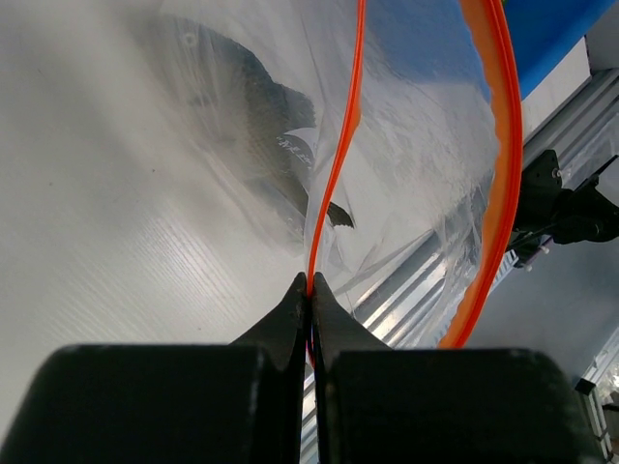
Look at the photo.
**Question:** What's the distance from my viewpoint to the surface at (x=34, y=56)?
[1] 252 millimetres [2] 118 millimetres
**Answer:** 1

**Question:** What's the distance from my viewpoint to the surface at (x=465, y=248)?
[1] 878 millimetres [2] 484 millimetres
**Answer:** 2

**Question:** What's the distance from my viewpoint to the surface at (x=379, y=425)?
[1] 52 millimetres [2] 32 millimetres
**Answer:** 2

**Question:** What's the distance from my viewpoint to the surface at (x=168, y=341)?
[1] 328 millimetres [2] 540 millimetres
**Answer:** 1

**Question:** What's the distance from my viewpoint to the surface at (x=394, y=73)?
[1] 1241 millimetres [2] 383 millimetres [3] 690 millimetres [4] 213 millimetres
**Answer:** 2

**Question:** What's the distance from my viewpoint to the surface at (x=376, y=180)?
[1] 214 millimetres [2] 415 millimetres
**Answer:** 2

